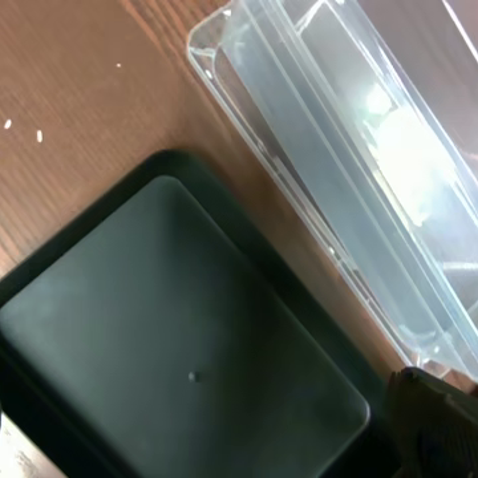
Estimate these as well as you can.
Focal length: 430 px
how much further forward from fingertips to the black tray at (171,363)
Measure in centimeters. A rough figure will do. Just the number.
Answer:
16
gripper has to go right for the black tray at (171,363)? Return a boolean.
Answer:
False
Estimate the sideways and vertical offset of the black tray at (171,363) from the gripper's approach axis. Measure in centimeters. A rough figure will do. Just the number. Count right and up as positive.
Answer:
(-1, -14)
